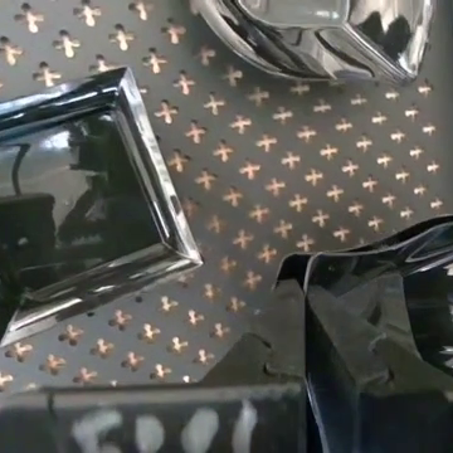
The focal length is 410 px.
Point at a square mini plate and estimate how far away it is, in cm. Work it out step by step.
Pixel: (35, 176)
Edge pixels: (5, 102), (88, 310)
Apparent span = sqrt((88 - 5)^2 + (310 - 102)^2) = 224 px
True span ≈ 6.3 cm
Depth = focal length * true span / apparent span = 410 * 6.3 / 224 = 11.5 cm
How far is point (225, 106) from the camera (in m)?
0.141
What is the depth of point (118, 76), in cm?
11.2
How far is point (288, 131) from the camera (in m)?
0.150
